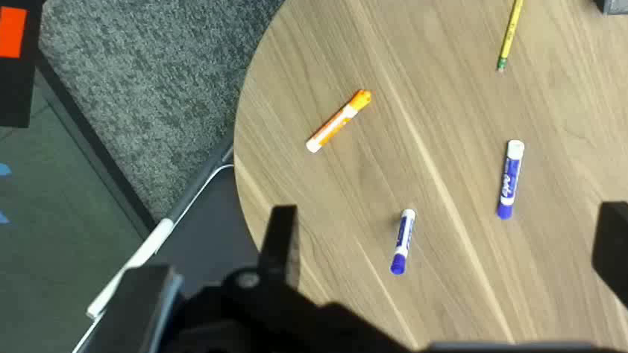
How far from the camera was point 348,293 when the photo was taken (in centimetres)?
92.0

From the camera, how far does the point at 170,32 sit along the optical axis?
1564 millimetres

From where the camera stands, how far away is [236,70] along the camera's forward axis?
158.5cm

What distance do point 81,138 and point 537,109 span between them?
4.992ft

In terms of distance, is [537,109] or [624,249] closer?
[624,249]

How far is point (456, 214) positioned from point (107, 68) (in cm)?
130.6

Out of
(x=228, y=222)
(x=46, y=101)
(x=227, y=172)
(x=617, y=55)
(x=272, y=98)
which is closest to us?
(x=617, y=55)

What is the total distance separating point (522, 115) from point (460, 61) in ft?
0.344

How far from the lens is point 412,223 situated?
0.772 meters

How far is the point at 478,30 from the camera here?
0.618 metres

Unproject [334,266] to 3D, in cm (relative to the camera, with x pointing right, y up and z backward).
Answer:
(3.4, -14.7, -89.5)

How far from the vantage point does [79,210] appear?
1.959 m

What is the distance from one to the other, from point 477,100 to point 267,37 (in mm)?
277

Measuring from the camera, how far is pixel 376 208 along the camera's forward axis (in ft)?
2.643

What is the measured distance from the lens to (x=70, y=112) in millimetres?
1779

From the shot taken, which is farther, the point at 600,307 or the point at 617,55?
the point at 600,307

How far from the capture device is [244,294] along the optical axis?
0.363ft

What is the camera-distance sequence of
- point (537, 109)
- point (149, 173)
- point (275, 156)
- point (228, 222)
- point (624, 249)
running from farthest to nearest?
point (149, 173)
point (228, 222)
point (275, 156)
point (537, 109)
point (624, 249)

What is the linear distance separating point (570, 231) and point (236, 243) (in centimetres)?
73.9

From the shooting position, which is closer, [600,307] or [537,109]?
[537,109]

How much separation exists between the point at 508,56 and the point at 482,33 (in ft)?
0.139

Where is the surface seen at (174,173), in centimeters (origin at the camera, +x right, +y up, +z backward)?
(-46.7, 1.2, -189.1)

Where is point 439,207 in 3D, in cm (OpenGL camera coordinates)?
(18.0, -4.4, -77.2)
